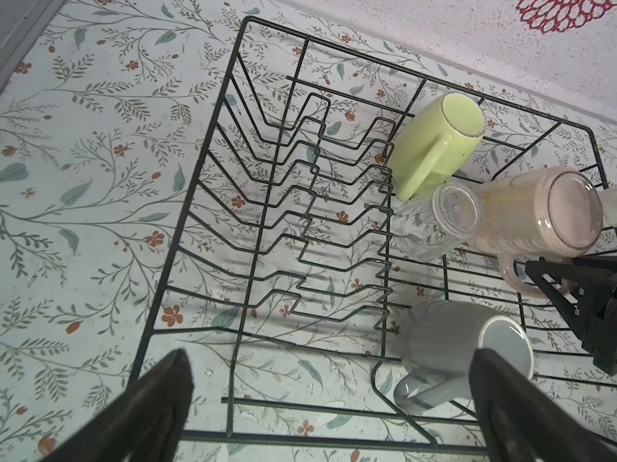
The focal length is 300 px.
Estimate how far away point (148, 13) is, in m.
0.404
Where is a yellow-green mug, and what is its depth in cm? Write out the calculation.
Location: (438, 138)
Edges: (408, 122), (456, 170)
Size in pixels = √((456 − 408)² + (170 − 122)²) = 68 px
True size ≈ 7.6 cm
Depth = focal length × true size / size in pixels = 300 × 7.6 / 68 = 33.5 cm
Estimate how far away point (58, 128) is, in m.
0.319
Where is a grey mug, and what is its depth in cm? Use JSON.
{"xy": [450, 327], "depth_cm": 25.7}
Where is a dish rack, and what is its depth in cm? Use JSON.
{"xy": [287, 288], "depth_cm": 32.3}
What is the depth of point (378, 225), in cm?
37.9
